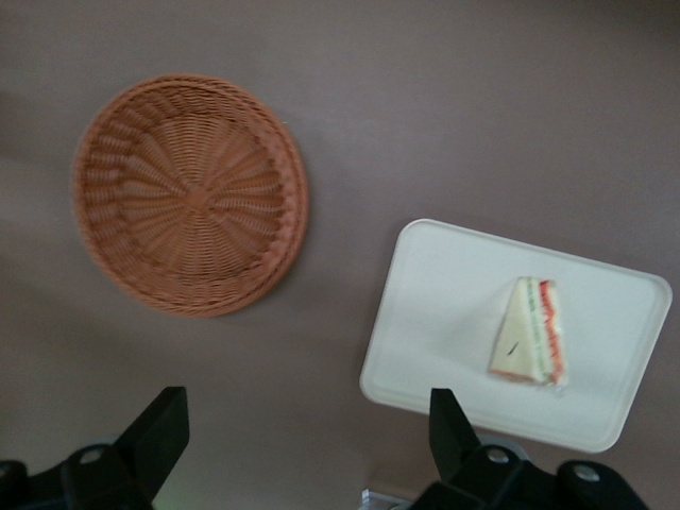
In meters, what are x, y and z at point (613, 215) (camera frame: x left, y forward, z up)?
(-0.356, 0.539, 0.060)

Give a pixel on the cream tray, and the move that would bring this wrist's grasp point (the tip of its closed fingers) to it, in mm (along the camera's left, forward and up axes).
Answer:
(446, 308), offset (-154, 401, -13)

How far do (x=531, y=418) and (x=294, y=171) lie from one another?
0.475 m

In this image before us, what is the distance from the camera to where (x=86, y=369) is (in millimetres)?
598

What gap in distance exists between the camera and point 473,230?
1.788 feet

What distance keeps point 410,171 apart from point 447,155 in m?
0.052

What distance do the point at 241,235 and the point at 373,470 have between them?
0.393 m

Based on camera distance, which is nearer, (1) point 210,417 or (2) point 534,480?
(2) point 534,480

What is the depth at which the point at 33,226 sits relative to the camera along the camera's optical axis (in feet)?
1.860

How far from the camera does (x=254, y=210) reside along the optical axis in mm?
538

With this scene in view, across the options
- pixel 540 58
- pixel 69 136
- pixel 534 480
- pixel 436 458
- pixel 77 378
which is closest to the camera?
pixel 534 480

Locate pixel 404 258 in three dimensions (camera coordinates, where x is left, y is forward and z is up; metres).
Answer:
(-0.082, 0.554, 0.002)

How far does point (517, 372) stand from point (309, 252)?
1.100 ft

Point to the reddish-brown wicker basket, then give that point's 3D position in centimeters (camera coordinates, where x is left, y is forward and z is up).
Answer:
(192, 191), at (19.5, 53.6, 9.0)

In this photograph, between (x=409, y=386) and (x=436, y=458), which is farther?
(x=409, y=386)

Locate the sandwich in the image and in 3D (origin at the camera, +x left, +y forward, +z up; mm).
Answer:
[531, 333], at (-260, 565, -100)

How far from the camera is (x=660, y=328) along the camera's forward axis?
0.559 meters

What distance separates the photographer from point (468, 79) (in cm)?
51.8

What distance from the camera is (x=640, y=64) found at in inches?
20.03

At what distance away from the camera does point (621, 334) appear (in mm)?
562
